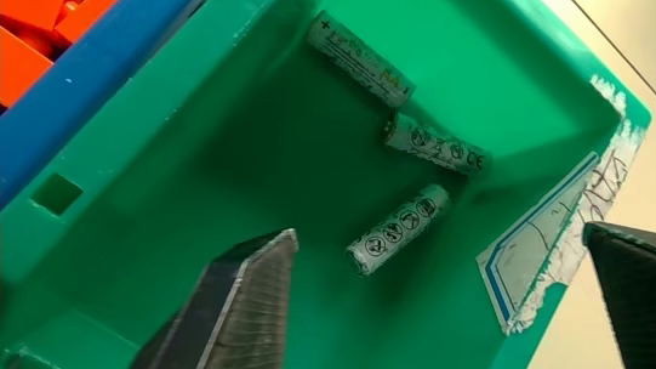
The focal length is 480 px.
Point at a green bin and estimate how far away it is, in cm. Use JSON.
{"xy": [238, 137], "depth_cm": 18.7}
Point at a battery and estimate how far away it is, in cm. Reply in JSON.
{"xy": [400, 228], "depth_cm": 20.2}
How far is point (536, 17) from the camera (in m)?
0.15
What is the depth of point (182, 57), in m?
0.11
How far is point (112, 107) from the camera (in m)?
0.10
